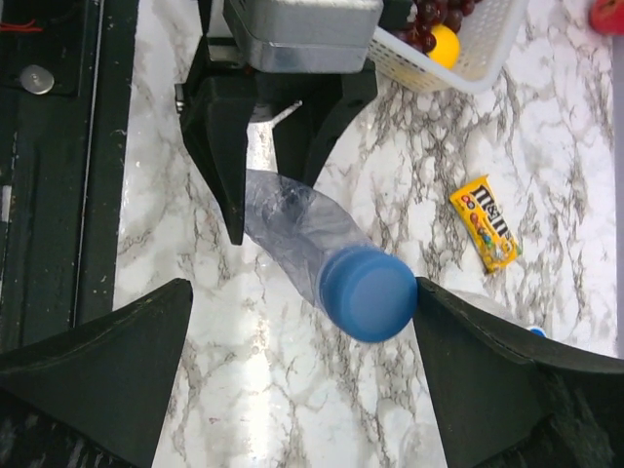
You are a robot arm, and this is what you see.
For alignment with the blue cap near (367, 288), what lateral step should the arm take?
right: 2 cm
